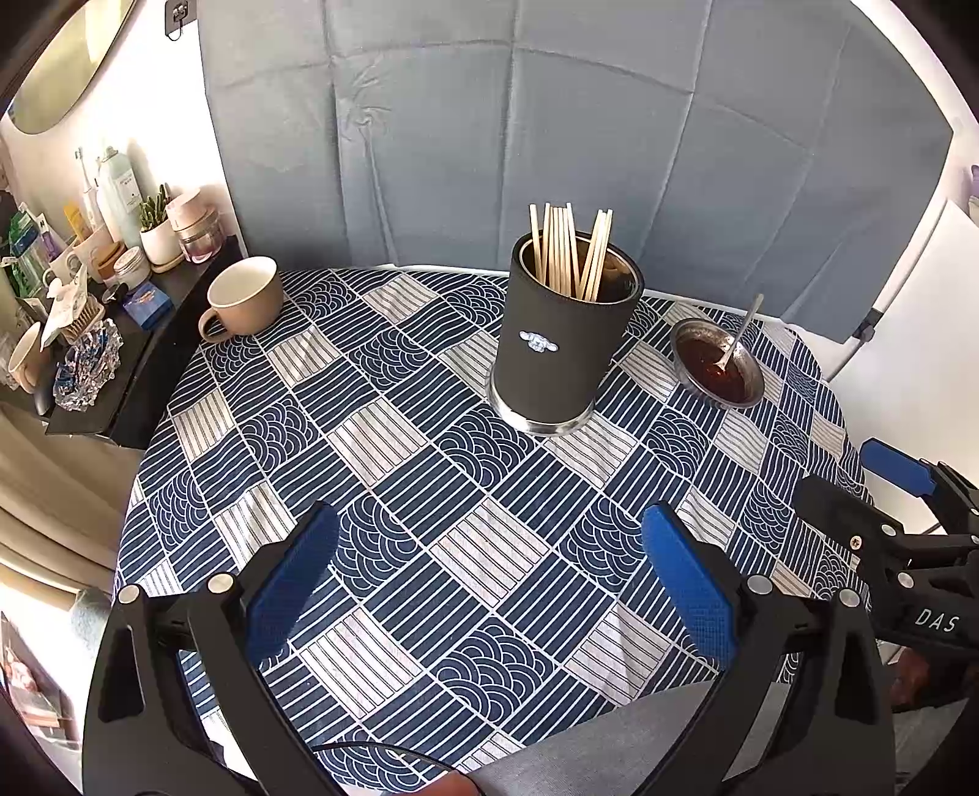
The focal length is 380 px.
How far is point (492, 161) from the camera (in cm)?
37.1
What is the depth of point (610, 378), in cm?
41.5
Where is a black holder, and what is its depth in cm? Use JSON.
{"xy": [560, 348], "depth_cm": 27.9}
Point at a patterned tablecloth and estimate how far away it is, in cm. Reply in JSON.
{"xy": [392, 440], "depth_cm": 34.9}
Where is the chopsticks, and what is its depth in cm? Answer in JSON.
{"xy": [569, 250], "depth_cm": 30.7}
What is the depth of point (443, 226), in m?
0.446
